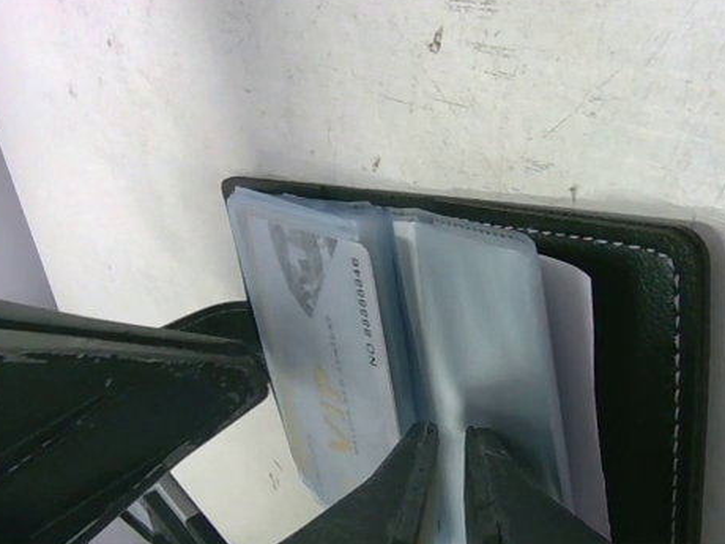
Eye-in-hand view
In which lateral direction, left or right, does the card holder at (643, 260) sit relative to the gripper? Right.
